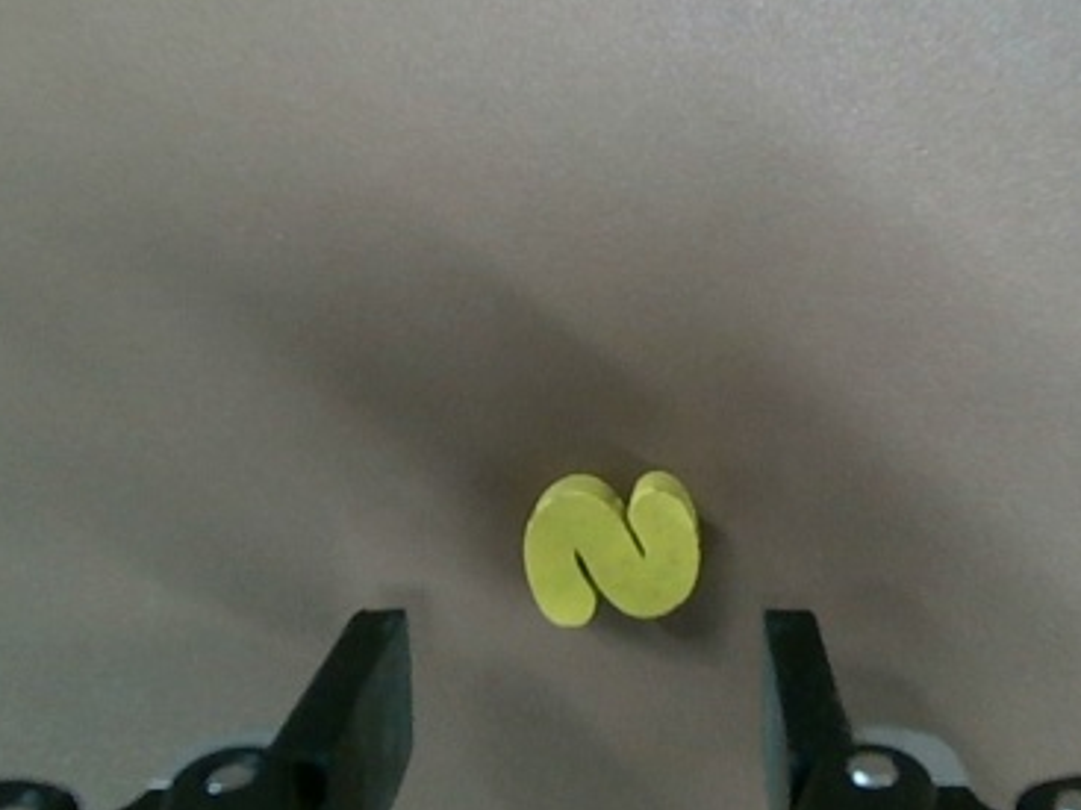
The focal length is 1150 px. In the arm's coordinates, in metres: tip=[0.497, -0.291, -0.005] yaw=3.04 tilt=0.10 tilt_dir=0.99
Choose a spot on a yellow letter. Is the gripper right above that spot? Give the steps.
Yellow letter: pixel (581, 549)
Going straight down, the gripper lands at: (586, 650)
Gap right in the image: about 0.001 m
Gap up in the image: about 0.019 m
Image right, in the arm's axes = (cos(yaw), sin(yaw)) = (cos(3.04), sin(3.04)) = (-0.995, 0.101)
Image up, in the arm's axes = (-sin(yaw), cos(yaw)) = (-0.101, -0.995)
Move = gap right * image right + gap up * image up = 0.001 * (-0.995, 0.101) + 0.019 * (-0.101, -0.995) = (-0.003, -0.019) m
Target = tip + move = (0.497, -0.291) + (-0.003, -0.019) = (0.494, -0.310) m
Distance to move = sqrt((-0.003)^2 + (-0.019)^2) = 0.019 m
Lined up (within 0.02 m)? 0.019 < 0.02, so yes
